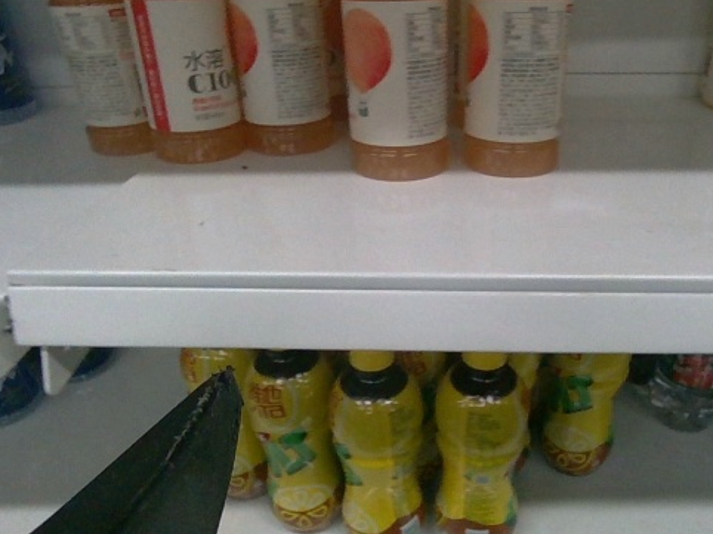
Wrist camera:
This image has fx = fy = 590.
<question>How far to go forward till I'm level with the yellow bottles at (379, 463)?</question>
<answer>21 cm.</answer>
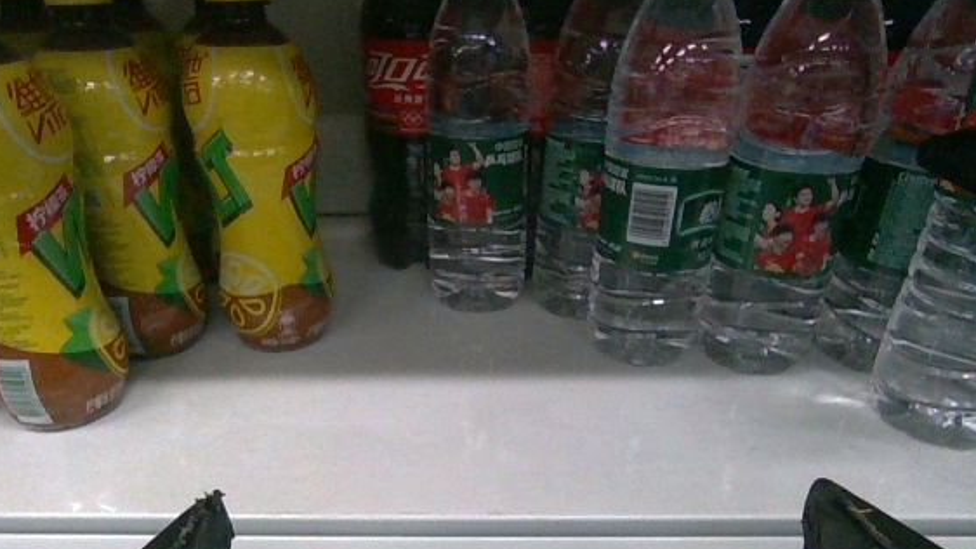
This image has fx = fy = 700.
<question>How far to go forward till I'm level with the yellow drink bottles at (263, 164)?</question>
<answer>29 cm.</answer>
